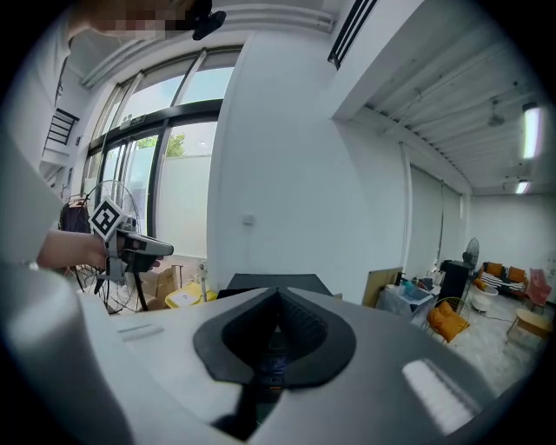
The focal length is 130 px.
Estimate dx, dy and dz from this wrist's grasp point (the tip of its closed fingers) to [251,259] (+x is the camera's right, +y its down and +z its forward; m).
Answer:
(-0.235, 0.245, 1.029)

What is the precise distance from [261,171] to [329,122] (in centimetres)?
91.4

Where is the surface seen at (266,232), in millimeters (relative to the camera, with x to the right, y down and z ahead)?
(-107, 55, 1130)

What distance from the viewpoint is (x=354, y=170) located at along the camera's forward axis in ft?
3.81

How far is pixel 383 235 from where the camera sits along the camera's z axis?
4.099 ft

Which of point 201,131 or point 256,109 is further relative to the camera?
point 201,131

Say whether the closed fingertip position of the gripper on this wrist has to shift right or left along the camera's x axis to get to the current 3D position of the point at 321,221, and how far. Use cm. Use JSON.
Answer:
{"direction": "right", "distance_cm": 39.6}

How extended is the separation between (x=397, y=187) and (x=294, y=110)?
57.73 inches

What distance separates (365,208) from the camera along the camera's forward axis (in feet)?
3.94

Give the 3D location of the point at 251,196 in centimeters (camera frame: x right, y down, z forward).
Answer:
(-23.3, -25.2, 109.6)

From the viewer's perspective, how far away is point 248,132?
1.04m

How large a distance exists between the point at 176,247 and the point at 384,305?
8.434ft

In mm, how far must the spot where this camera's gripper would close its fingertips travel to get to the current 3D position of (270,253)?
1059

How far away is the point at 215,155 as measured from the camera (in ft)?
3.37

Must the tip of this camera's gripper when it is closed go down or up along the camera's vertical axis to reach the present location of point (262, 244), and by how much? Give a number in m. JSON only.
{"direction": "down", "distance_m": 0.110}

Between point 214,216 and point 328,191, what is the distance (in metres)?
1.06

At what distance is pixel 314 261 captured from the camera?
3.904 feet

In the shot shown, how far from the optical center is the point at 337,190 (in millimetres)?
1160

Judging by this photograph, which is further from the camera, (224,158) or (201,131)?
(201,131)

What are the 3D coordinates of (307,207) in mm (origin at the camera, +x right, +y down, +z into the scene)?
(255, -169, 1145)

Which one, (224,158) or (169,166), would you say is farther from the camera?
(169,166)

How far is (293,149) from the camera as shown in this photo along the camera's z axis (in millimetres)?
1094

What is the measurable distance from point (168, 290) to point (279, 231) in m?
1.29

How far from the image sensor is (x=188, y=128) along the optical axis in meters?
1.26

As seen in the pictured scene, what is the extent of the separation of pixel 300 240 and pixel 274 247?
0.794 feet
